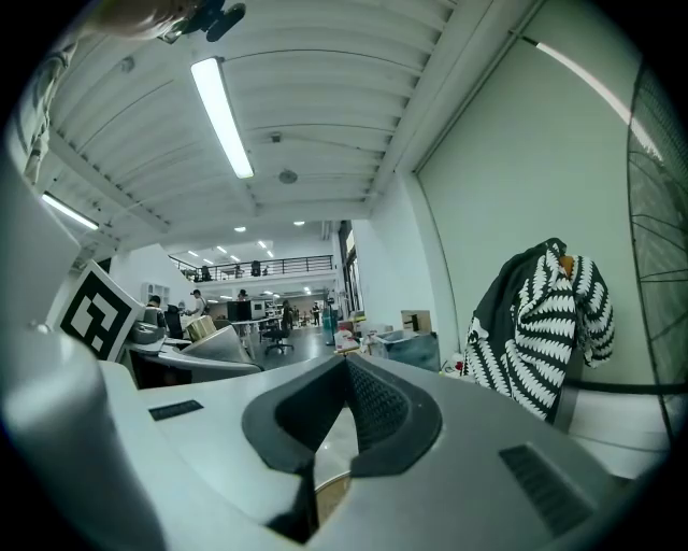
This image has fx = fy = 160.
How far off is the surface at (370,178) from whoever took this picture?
The camera is 211.6 cm from the surface at (370,178).
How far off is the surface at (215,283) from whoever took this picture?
The camera is 370.0 cm from the surface at (215,283).
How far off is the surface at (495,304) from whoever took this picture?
The camera is 48.4 cm from the surface at (495,304).
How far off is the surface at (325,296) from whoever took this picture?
The camera is 415.8 cm from the surface at (325,296).
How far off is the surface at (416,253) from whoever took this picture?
The camera is 158.8 cm from the surface at (416,253).
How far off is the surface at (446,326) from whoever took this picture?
The camera is 131.9 cm from the surface at (446,326).
